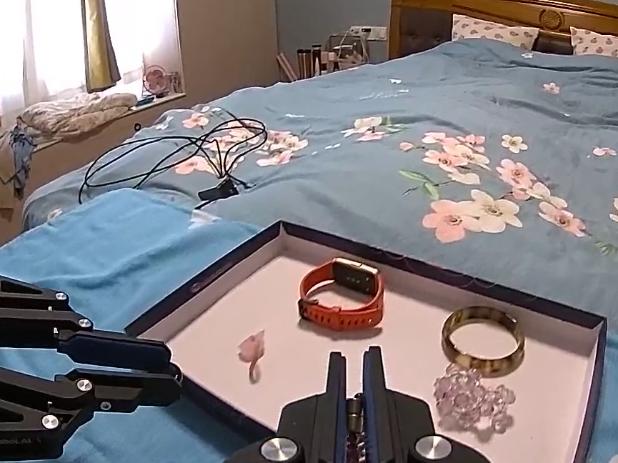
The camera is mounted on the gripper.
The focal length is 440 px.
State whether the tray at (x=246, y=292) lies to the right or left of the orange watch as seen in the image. left
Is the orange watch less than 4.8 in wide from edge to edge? yep
